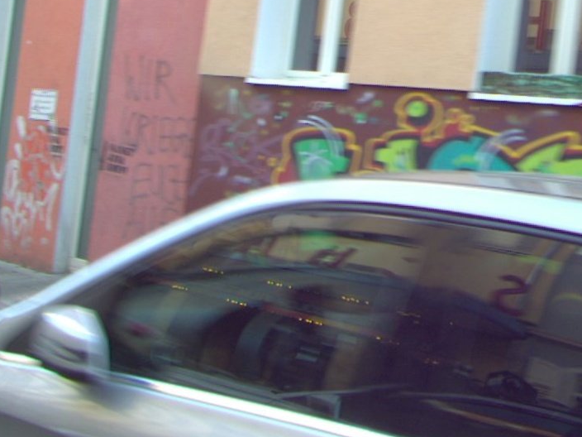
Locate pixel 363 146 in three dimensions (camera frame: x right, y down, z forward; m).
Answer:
(0.55, -0.52, 6.01)

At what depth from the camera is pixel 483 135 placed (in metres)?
5.42

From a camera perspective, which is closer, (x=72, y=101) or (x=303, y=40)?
(x=303, y=40)

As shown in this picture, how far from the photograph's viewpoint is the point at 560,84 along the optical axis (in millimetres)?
5129

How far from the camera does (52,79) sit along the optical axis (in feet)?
28.0

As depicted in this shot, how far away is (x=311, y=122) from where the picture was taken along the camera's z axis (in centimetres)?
632

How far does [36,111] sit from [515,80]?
5.21 m

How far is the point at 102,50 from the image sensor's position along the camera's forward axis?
8.39 metres

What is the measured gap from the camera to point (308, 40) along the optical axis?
283 inches

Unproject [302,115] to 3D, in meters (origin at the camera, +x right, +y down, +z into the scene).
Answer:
(0.10, -0.77, 6.38)

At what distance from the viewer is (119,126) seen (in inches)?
312

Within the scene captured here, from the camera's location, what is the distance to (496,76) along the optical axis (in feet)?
17.8

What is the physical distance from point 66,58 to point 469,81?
4.56m

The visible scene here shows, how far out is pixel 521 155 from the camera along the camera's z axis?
5.26 m

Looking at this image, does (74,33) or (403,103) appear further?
(74,33)

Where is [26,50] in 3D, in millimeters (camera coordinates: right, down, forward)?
(-2676, -1676, 8794)

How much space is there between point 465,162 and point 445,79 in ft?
1.92

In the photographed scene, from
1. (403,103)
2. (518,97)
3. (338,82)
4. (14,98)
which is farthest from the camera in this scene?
(14,98)

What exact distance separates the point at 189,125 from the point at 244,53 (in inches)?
36.1

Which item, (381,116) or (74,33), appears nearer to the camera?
(381,116)

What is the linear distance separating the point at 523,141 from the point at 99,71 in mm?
4737

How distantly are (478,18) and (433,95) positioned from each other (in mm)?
599

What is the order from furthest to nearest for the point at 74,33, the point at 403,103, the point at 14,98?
the point at 14,98 > the point at 74,33 > the point at 403,103
